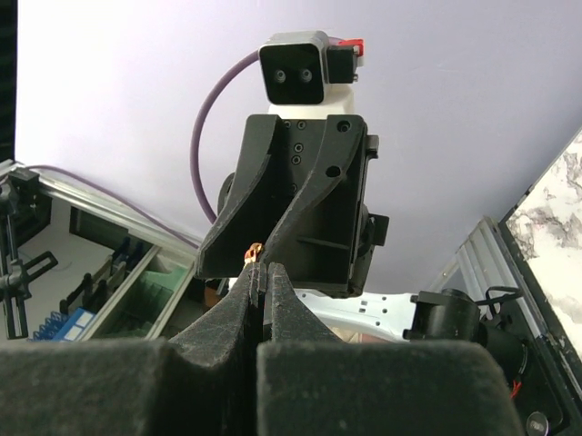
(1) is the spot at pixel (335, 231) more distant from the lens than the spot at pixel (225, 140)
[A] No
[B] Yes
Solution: A
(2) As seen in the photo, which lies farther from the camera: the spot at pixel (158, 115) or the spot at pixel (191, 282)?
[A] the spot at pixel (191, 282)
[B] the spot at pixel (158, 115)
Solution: A
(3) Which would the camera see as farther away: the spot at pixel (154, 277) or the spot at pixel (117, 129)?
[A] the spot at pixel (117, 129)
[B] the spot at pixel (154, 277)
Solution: B
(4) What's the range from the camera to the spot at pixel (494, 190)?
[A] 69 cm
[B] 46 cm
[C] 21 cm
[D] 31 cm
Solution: A
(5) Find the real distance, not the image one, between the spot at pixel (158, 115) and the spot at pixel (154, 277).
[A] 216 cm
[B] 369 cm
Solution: A
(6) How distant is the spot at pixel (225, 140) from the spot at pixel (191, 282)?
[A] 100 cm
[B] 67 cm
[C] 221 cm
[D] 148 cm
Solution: C
